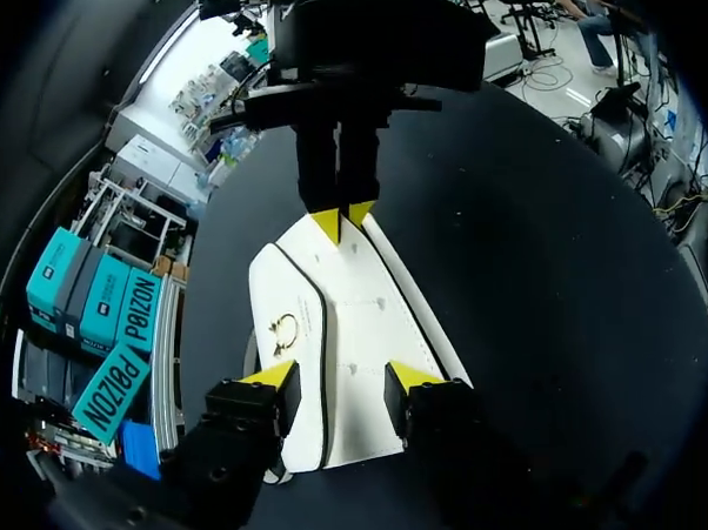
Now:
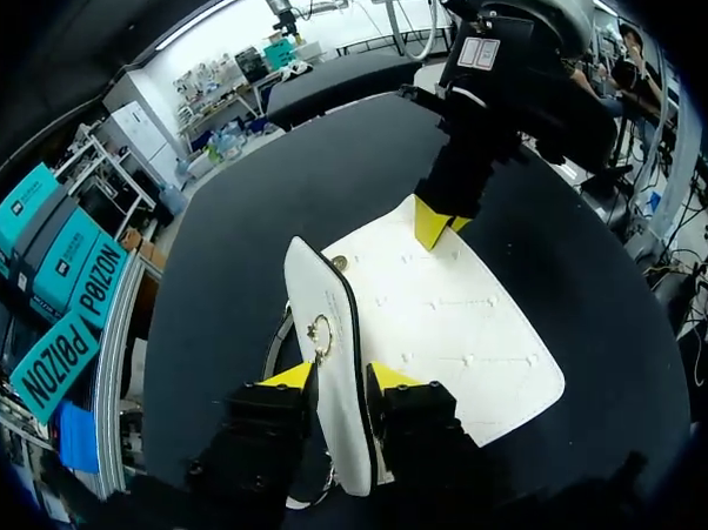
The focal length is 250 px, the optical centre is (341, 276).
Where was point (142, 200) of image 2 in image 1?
[172, 221]
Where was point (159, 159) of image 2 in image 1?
[178, 179]
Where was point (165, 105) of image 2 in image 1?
[168, 128]
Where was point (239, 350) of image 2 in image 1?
[234, 355]
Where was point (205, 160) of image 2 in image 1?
[223, 168]
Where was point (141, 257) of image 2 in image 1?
[174, 280]
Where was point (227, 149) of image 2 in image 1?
[241, 152]
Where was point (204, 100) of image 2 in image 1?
[204, 113]
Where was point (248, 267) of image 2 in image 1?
[237, 280]
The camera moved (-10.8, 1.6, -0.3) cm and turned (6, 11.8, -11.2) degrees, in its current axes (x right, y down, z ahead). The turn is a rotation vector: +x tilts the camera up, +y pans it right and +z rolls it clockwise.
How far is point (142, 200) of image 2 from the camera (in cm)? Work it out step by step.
Match in image 1: (172, 221)
Lens distortion: too large to triangulate
Depth by eye ≈ 275.1 cm
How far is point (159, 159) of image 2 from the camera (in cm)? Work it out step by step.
Match in image 1: (178, 179)
Lens distortion: too large to triangulate
Depth by eye ≈ 301.9 cm
